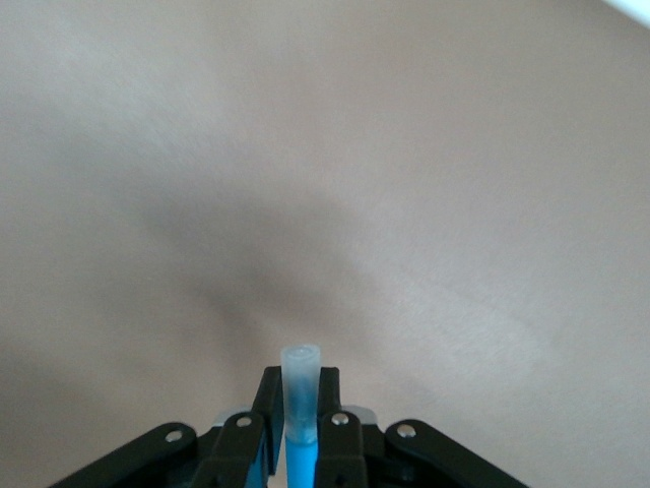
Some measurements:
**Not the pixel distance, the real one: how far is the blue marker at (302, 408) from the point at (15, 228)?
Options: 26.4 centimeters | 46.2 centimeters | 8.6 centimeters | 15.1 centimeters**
26.4 centimeters

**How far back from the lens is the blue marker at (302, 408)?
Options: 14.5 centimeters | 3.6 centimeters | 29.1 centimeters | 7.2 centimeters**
14.5 centimeters

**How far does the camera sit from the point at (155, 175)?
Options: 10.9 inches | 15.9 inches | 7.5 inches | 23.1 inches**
10.9 inches

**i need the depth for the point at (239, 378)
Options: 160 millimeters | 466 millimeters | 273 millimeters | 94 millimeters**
273 millimeters

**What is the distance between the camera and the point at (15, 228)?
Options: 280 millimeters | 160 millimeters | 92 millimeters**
280 millimeters

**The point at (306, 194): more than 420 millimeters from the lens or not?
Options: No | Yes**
No

